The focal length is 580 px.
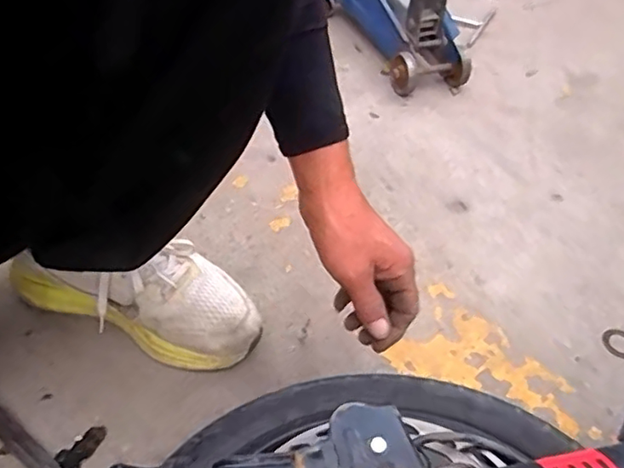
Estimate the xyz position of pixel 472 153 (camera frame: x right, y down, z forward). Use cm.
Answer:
(22.7, -11.3, 83.6)

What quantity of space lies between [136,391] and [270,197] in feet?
1.022

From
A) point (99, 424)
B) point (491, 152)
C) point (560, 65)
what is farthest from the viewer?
point (560, 65)

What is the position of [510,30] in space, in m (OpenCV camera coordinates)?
(0.382, -0.391, 1.157)

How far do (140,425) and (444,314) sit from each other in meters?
0.328

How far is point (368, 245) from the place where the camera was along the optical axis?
43.9 centimetres

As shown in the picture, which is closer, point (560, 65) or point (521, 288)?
point (521, 288)

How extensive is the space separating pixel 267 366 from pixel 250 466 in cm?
24.3

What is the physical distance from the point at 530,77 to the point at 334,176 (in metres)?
0.703

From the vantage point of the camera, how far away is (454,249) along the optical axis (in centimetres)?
70.1

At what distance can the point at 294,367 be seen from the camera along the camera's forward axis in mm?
560

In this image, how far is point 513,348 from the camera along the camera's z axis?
0.599 metres

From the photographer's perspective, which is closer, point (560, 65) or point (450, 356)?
point (450, 356)

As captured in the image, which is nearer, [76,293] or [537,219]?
[76,293]

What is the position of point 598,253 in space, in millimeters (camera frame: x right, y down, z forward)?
(344, 24, 708)

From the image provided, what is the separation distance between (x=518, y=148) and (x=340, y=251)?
516 mm

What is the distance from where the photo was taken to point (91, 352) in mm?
549

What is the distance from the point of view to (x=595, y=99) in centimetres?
96.8

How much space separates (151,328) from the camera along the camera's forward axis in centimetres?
53.8

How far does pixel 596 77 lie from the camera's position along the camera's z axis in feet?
3.387

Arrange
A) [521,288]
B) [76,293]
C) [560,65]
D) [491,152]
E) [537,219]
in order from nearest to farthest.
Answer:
[76,293] < [521,288] < [537,219] < [491,152] < [560,65]

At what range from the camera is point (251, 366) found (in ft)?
1.830

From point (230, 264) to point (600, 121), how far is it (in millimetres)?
635
